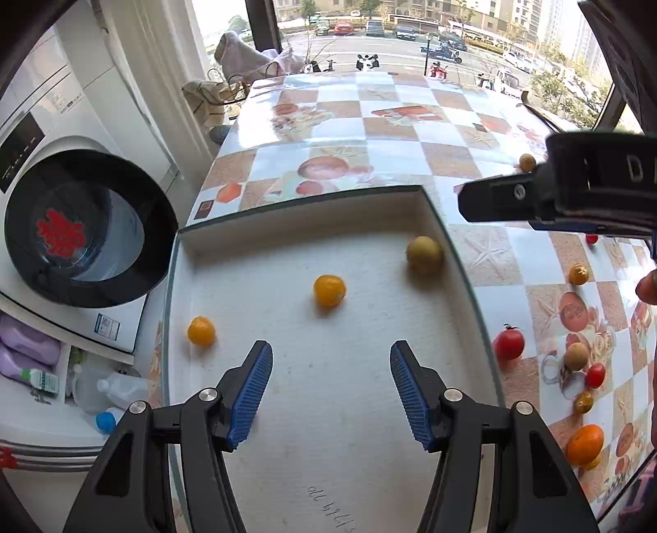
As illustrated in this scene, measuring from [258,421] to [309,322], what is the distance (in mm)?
79

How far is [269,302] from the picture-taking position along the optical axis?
0.604 ft

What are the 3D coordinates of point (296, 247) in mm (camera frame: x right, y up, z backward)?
(-28, 27, -203)

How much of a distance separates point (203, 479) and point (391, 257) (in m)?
0.18

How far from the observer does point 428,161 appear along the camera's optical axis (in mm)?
246

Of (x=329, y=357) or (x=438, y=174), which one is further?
(x=438, y=174)

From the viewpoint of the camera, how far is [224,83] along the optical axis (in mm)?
540

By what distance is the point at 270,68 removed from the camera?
52.6 cm

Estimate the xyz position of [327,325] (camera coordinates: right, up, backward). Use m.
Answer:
(-0.003, -0.031, -0.174)

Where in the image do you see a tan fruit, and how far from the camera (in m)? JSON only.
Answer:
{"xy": [425, 255], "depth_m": 0.169}

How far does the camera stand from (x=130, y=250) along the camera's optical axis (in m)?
0.49

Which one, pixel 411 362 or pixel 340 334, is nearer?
pixel 411 362

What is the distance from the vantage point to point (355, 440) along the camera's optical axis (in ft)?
0.45

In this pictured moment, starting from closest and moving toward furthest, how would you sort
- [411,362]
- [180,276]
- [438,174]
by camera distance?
[411,362] < [180,276] < [438,174]

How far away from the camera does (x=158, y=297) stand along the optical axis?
806 mm

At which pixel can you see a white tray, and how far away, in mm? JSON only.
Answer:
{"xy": [435, 222], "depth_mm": 173}

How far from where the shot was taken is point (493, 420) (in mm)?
63

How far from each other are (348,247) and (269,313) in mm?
79

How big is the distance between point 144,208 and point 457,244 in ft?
1.74
